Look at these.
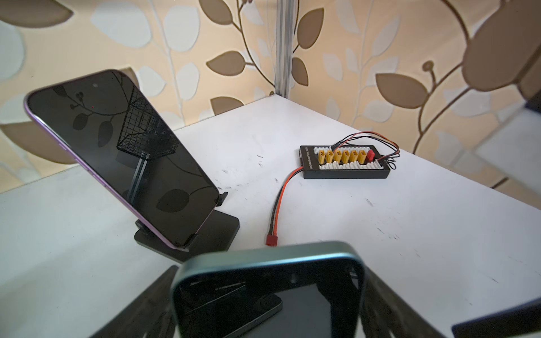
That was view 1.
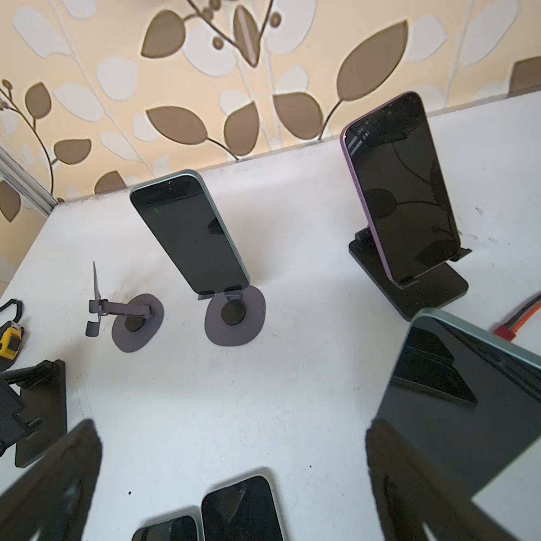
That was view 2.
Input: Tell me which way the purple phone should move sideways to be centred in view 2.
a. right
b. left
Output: b. left
